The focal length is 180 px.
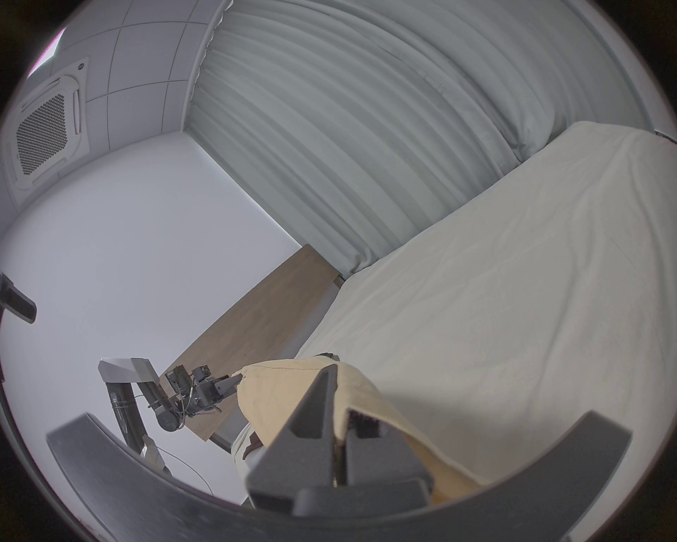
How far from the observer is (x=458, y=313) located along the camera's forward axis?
39.7 centimetres

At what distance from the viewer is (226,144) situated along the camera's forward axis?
1.266 metres

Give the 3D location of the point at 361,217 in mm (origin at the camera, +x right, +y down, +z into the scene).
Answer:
(172, -385, 1265)

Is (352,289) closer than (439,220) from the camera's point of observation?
No

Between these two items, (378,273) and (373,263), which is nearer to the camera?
(378,273)

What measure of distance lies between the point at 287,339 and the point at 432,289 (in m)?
0.915

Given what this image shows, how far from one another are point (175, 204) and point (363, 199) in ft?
4.795

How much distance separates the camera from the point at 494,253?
42.7 cm

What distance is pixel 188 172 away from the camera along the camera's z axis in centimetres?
125.7

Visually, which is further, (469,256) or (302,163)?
(302,163)

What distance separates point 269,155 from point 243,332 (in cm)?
128.3

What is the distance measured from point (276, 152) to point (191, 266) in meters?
1.007

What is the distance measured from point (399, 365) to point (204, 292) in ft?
3.853

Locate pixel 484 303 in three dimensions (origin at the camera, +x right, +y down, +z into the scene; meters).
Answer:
(0.337, 0.074, 0.347)

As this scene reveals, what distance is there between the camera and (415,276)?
72.1cm

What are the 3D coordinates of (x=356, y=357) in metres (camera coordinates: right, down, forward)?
(0.065, 0.291, 0.590)

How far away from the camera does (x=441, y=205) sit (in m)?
0.967

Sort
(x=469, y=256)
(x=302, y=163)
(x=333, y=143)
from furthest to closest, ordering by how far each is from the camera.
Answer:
1. (x=302, y=163)
2. (x=333, y=143)
3. (x=469, y=256)

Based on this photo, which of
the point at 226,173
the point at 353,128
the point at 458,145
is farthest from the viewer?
the point at 226,173

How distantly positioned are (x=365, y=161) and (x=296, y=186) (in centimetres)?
56.2

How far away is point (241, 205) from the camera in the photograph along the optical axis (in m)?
1.438

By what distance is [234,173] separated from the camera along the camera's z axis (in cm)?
140.8

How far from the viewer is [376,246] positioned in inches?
52.18
